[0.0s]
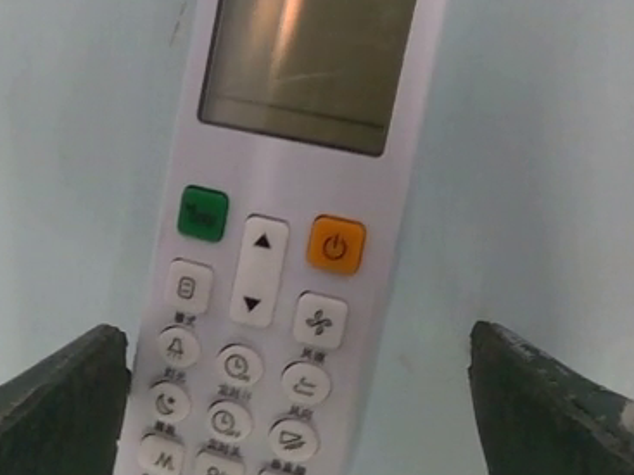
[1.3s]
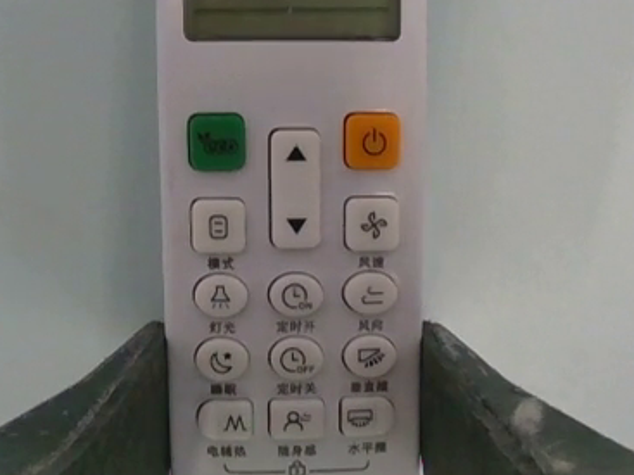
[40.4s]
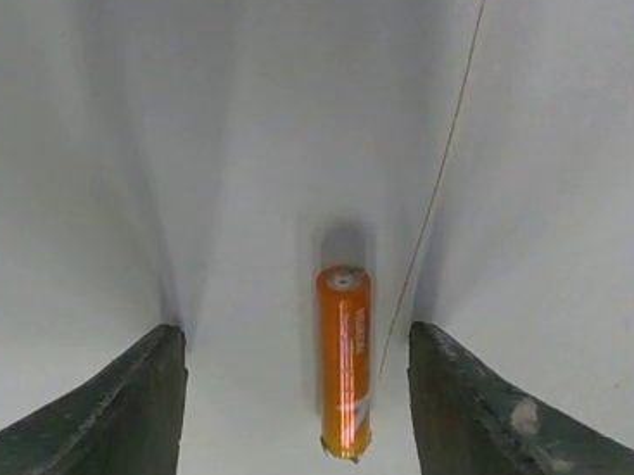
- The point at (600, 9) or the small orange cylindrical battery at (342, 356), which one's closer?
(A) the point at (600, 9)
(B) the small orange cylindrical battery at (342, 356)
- A
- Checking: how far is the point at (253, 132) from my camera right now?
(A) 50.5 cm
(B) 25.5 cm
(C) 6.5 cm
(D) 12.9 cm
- D
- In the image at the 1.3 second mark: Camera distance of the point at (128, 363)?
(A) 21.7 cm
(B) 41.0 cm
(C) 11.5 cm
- C
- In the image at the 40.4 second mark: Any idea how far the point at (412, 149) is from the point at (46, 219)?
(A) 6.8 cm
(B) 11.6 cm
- A
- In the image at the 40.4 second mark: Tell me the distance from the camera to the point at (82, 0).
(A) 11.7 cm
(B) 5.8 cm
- A
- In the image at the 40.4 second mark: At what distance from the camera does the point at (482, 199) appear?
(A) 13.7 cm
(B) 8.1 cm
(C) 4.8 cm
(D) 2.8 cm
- A
